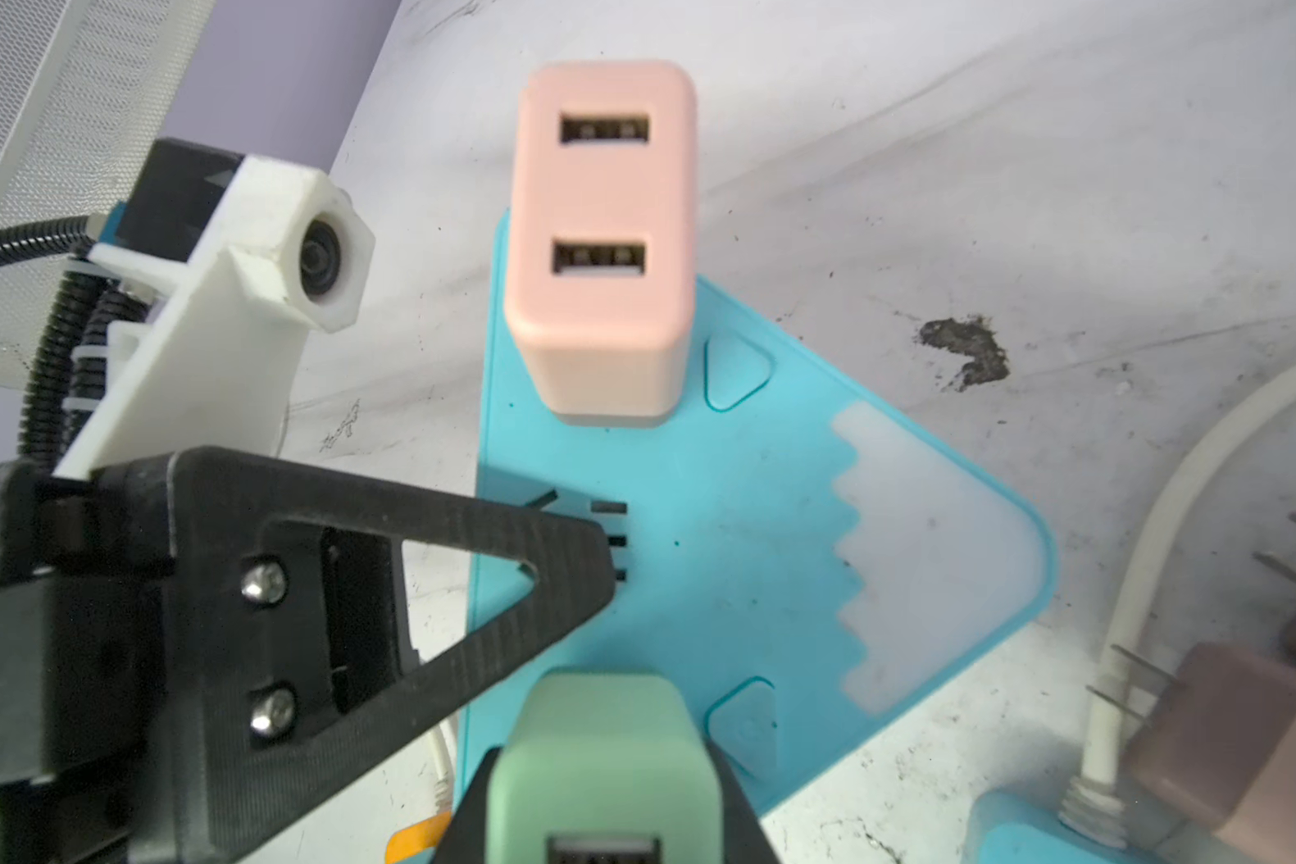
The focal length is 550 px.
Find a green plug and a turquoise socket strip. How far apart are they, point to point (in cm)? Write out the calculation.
Green plug: pixel (603, 792), depth ≈ 5.9 cm
Turquoise socket strip: pixel (828, 560), depth ≈ 10.5 cm
Offset in the image plane ≈ 4.6 cm
Depth offset = 10.5 - 5.9 = 4.6 cm
Distance = sqrt(offset in the image plane^2 + depth offset^2) = sqrt(4.6^2 + 4.6^2) = 6.5 cm
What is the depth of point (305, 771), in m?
0.096
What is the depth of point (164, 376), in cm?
12.1
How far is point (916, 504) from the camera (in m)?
0.106
